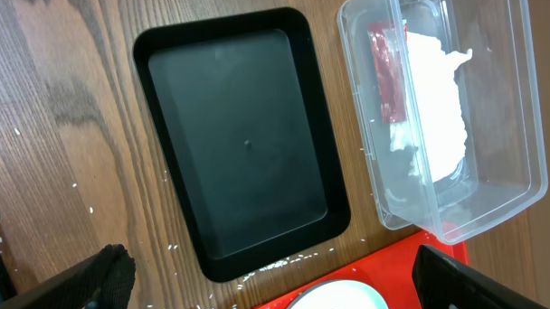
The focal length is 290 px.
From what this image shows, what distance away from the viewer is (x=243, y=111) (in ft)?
1.154

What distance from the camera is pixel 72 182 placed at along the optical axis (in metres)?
0.299

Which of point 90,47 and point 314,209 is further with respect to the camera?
point 314,209

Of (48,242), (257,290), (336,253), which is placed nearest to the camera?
(48,242)

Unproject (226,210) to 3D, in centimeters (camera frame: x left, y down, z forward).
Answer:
(5.8, 6.8, 35.3)

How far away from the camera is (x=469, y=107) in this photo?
0.437 metres

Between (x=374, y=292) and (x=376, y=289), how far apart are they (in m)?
0.021

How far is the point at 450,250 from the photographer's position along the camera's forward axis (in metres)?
0.471

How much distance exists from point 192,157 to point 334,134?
0.170m

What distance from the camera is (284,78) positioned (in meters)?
0.365

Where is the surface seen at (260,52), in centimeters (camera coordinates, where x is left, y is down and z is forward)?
(1.7, -12.2, 35.4)

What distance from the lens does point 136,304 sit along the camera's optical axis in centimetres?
32.5

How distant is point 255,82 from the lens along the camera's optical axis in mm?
354

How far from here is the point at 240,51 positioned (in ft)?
1.135

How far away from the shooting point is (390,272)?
43.4 centimetres

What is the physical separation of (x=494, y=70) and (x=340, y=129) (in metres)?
0.220

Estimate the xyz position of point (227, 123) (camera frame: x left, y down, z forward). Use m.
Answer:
(0.056, -0.037, 0.347)

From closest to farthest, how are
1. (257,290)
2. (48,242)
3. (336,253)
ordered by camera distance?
1. (48,242)
2. (257,290)
3. (336,253)

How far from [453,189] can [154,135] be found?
17.31 inches

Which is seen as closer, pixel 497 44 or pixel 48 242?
pixel 48 242

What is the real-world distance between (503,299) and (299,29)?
0.335 m

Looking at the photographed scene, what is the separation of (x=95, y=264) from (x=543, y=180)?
487 millimetres

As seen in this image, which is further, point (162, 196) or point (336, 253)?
point (336, 253)
